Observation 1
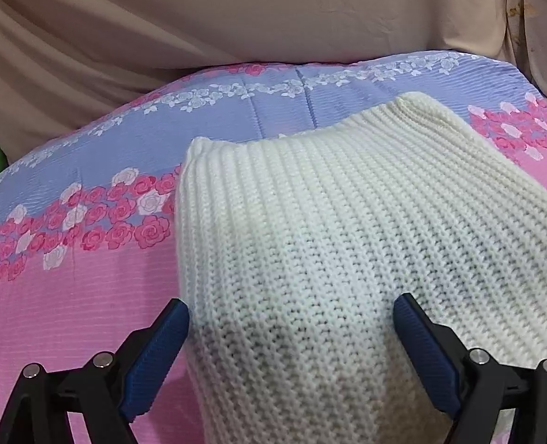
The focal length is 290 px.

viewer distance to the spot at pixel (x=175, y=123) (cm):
35
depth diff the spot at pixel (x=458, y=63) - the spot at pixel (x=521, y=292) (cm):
28
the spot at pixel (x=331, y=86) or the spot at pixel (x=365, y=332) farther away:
spot at pixel (x=331, y=86)
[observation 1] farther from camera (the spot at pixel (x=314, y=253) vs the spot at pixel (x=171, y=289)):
spot at pixel (x=171, y=289)
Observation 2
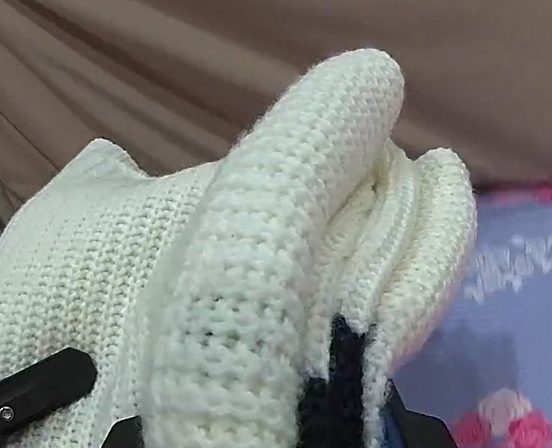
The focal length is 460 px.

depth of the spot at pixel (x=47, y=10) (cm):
46
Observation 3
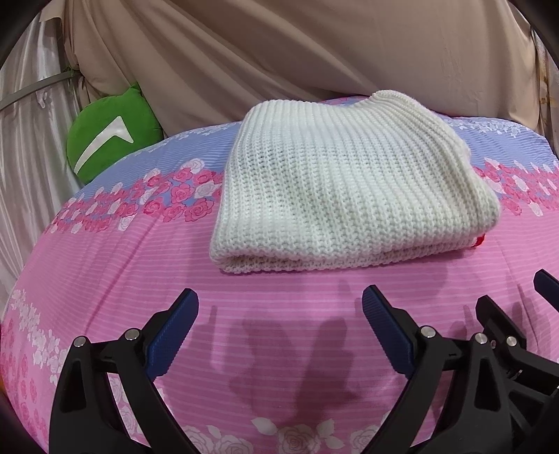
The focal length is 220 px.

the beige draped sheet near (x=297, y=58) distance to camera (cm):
35
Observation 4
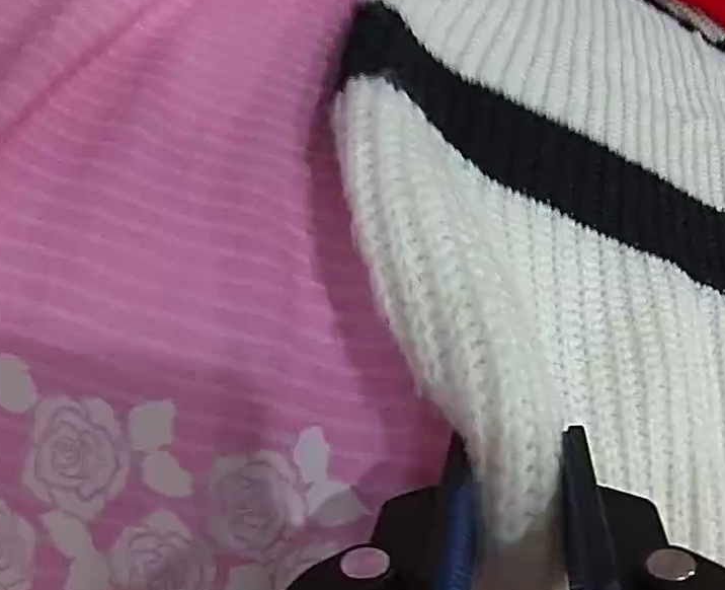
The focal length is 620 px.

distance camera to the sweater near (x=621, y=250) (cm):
16
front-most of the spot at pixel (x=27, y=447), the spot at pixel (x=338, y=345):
spot at pixel (x=27, y=447)
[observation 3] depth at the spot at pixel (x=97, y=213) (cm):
28
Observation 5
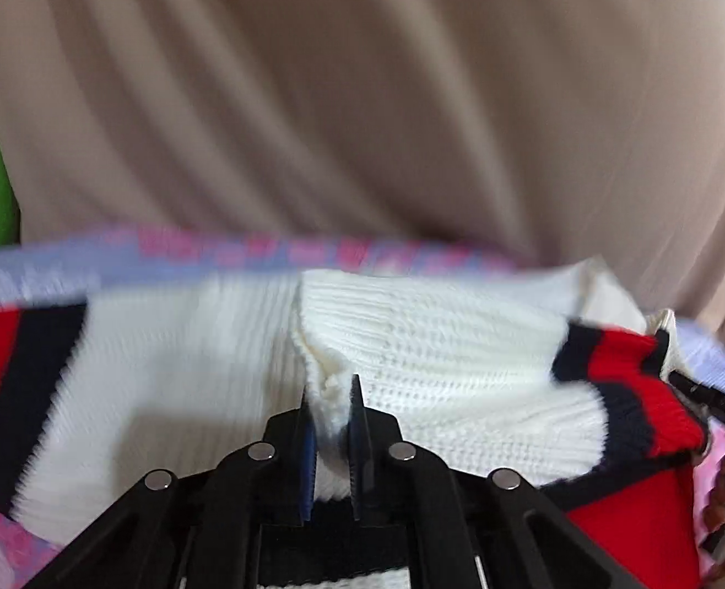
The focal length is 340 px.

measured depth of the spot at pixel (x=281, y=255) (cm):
27
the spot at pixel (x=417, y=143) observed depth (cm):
27
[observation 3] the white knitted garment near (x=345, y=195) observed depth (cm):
13
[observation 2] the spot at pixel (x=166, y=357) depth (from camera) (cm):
9
